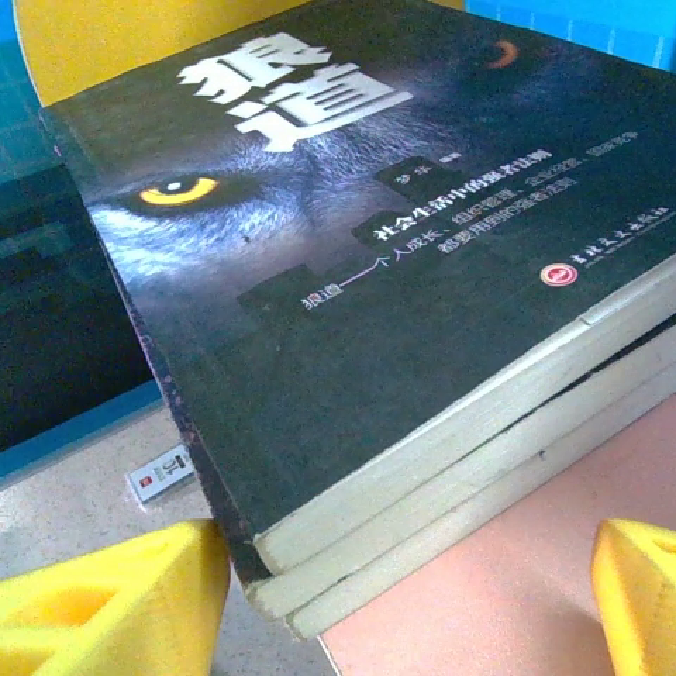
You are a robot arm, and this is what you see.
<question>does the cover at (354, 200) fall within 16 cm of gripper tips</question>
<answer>yes</answer>
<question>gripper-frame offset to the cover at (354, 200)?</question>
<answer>1.3 cm left, 4.6 cm up, 6.0 cm forward</answer>
